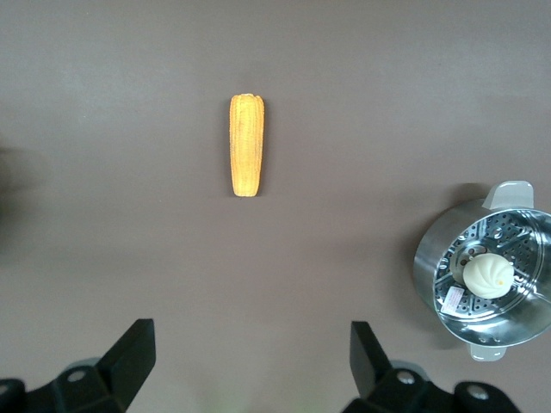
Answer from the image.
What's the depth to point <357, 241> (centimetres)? 58.3 centimetres.
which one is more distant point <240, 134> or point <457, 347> Point <457, 347>.
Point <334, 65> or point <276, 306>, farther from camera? Point <276, 306>.
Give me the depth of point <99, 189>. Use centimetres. 54.7 centimetres.
